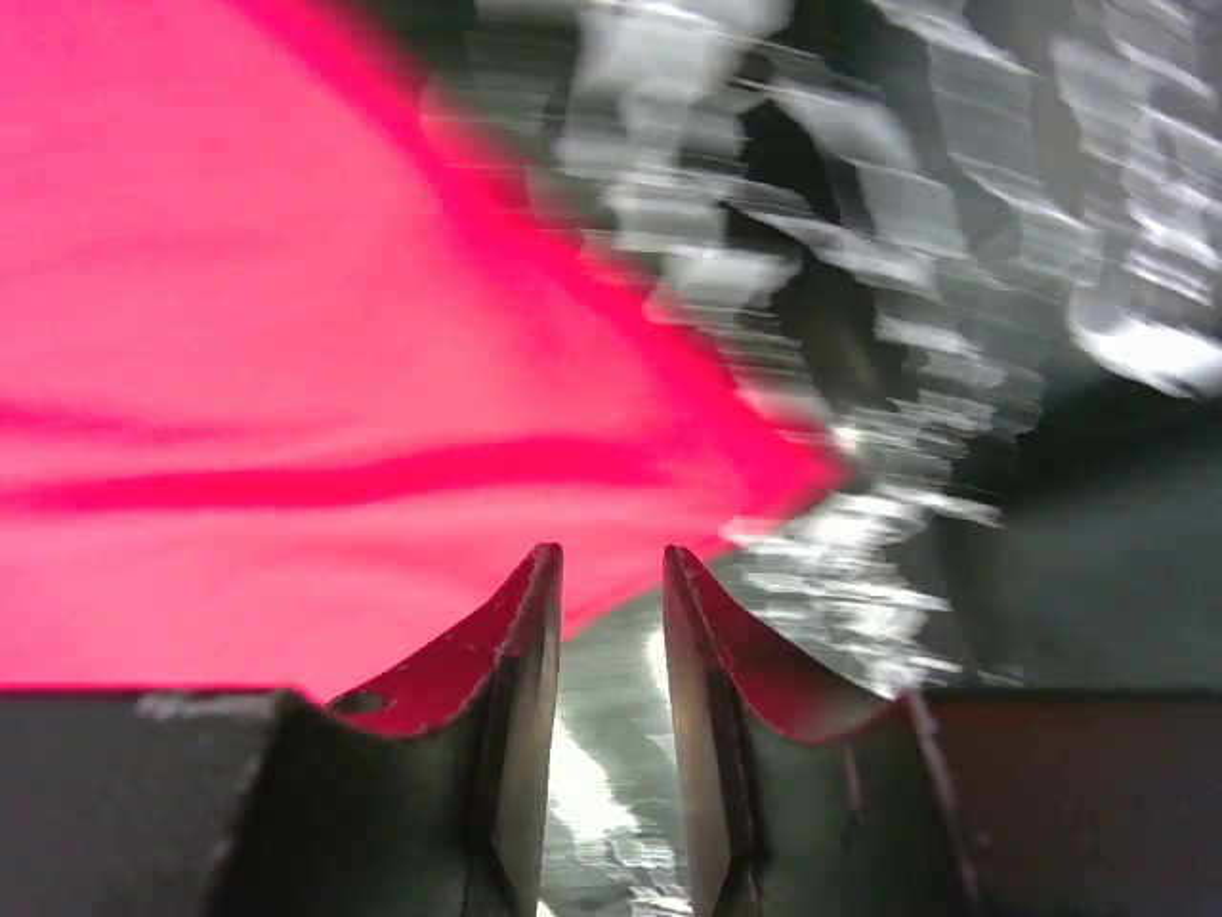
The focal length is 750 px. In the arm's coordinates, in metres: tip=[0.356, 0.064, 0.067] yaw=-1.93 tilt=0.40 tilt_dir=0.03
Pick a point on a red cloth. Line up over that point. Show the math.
Red cloth: pixel (308, 390)
Spot straight below the gripper: (646, 435)
Offset right in the image: about -0.094 m
Offset up in the image: about 0.009 m
Image right, in the arm's axes = (cos(yaw), sin(yaw)) = (cos(-1.93), sin(-1.93)) = (-0.352, -0.936)
Image up, in the arm's axes = (-sin(yaw), cos(yaw)) = (0.936, -0.352)
Move = offset right * image right + offset up * image up = -0.094 * (-0.352, -0.936) + 0.009 * (0.936, -0.352) = (0.042, 0.085) m
New position = tip + move = (0.356, 0.064) + (0.042, 0.085) = (0.398, 0.149) m
Distance to move = sqrt(0.042^2 + 0.085^2) = 0.095 m
Lined up to begin with (within 0.02 m)? 0.095 >= 0.02, so no
